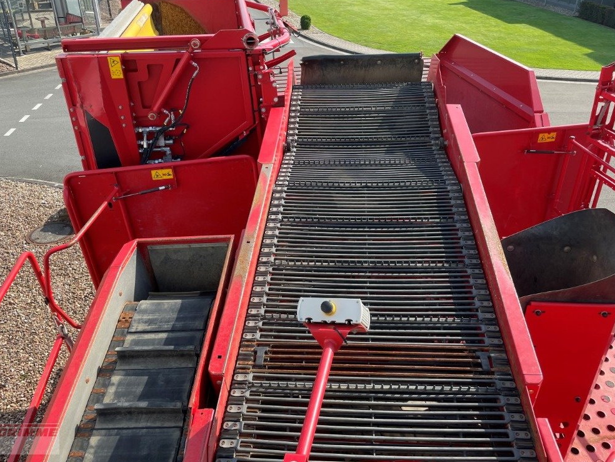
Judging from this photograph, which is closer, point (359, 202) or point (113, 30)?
point (359, 202)

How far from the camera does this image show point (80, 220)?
229 inches

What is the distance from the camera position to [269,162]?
197 inches

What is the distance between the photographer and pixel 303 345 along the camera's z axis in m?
3.63

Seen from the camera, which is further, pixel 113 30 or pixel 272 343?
pixel 113 30

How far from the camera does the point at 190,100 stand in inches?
225

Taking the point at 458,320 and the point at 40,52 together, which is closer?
the point at 458,320

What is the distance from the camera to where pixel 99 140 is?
5.76 m

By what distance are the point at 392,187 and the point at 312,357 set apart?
2.22m

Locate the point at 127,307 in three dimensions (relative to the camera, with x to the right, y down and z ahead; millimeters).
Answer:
(-1423, 606, 4068)

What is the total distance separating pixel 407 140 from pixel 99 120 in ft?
11.3

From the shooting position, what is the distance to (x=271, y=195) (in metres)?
5.02

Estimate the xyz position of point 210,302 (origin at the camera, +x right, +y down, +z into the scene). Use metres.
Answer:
(-0.77, 0.56, 4.07)

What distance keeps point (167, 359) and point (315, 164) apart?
9.00ft

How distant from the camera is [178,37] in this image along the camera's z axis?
536 cm

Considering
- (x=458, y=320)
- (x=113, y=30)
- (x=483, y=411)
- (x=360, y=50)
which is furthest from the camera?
(x=360, y=50)

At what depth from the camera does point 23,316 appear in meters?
6.54

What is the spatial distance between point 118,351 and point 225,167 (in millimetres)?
2671

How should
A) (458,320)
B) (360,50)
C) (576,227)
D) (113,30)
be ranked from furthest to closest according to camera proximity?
(360,50)
(113,30)
(576,227)
(458,320)

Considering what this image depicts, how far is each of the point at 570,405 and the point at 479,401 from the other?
1.26 m

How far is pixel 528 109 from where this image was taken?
590 cm

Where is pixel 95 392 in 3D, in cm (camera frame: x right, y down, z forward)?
(-143, 108, 347)

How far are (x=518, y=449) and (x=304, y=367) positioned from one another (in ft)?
4.54
